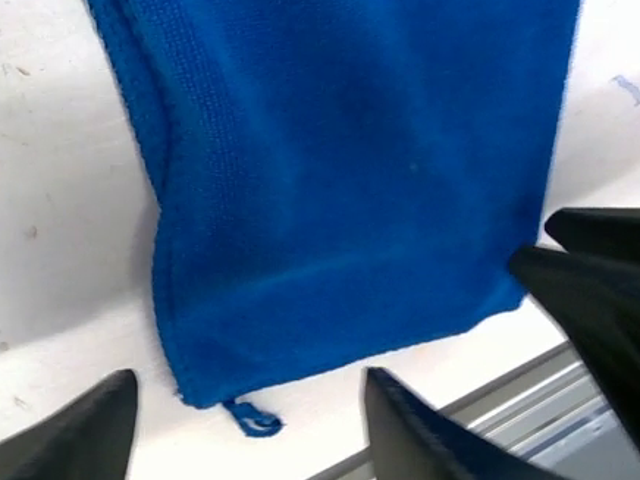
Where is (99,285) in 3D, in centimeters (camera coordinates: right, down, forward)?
(-6.3, 1.3, 15.8)

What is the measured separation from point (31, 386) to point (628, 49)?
9.24 inches

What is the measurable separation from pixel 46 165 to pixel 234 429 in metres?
0.125

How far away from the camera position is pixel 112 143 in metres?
0.142

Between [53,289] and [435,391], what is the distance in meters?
0.182

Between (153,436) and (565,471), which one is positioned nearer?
(153,436)

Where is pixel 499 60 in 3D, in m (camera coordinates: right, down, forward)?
(0.056, -0.055, 0.185)

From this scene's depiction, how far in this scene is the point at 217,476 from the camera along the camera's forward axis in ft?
0.733

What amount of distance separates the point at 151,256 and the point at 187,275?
0.012 m

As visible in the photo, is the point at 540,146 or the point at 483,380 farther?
the point at 483,380

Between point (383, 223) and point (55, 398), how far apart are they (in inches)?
4.66

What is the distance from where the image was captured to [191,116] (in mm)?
142

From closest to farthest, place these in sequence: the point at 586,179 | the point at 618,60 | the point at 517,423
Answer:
the point at 618,60
the point at 586,179
the point at 517,423

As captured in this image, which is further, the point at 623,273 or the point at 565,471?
the point at 565,471

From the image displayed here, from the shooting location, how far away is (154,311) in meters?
0.162

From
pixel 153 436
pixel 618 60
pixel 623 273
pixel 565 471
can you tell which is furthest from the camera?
pixel 565 471

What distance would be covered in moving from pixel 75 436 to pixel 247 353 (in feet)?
0.314

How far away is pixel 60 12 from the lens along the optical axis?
12.4 centimetres

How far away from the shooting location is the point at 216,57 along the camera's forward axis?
5.47 inches

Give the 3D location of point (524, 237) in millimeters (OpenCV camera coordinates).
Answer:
(80, -1, 231)

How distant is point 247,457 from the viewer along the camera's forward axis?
0.226 meters

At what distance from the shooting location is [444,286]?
8.85 inches

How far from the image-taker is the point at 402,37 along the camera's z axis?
0.163m
